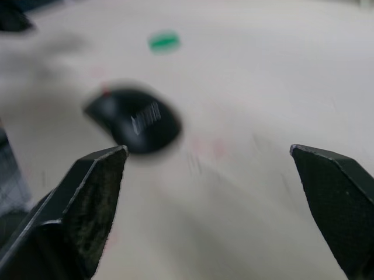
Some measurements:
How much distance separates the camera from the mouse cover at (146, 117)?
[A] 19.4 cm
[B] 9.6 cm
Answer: [A] 19.4 cm
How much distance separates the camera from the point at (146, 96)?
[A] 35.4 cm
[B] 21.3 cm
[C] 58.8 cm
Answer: [B] 21.3 cm
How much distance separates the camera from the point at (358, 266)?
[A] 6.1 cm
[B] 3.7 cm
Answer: [A] 6.1 cm
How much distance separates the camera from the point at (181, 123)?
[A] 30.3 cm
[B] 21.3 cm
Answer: [B] 21.3 cm
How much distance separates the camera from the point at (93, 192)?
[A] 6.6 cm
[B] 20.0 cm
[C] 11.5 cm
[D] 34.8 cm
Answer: [A] 6.6 cm
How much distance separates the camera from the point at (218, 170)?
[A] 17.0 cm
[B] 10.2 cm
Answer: [A] 17.0 cm
